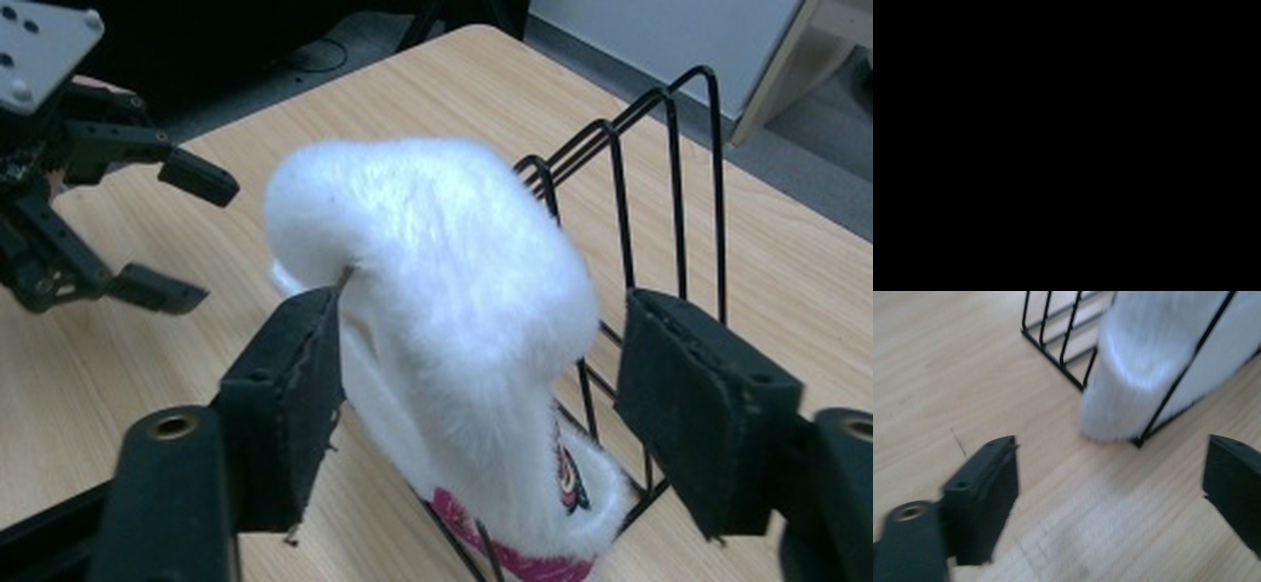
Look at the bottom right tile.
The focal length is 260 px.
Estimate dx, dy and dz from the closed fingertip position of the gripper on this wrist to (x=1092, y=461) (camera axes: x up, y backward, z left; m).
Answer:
(-0.009, -0.066, -0.001)

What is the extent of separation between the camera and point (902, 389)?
23.6 centimetres

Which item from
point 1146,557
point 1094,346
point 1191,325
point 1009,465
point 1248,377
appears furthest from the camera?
point 1094,346

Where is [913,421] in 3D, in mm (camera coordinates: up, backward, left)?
(12, -216, 121)

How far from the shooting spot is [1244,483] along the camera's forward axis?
75 millimetres

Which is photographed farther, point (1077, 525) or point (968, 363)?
point (968, 363)

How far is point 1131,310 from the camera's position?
118mm

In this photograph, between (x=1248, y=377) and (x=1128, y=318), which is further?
(x=1248, y=377)

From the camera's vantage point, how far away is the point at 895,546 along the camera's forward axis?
0.05m

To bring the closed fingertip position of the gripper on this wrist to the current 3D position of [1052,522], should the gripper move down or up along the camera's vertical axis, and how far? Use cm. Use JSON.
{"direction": "down", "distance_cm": 4.5}

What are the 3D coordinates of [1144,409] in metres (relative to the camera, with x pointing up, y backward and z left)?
(0.015, -0.142, -0.042)

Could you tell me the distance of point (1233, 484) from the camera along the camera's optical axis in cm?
8.0

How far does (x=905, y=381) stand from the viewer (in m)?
0.24

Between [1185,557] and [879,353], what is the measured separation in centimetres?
31.4

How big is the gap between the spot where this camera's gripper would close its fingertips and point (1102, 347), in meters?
0.05

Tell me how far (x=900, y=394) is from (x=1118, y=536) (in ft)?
0.70

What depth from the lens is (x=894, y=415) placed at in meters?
0.22

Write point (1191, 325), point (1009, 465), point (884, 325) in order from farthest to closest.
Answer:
1. point (884, 325)
2. point (1191, 325)
3. point (1009, 465)

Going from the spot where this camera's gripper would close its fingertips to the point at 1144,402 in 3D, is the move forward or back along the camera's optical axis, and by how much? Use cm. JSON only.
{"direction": "forward", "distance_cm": 2.1}

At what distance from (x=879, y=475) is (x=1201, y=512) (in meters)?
0.22

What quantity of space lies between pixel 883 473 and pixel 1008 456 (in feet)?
0.51

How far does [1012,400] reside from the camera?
214 millimetres

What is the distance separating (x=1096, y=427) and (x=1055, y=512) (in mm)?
60

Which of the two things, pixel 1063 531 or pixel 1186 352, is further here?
pixel 1063 531

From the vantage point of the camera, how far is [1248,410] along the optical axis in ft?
0.60

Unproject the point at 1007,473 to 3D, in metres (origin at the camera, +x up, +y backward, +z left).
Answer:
(-0.012, -0.087, 0.019)
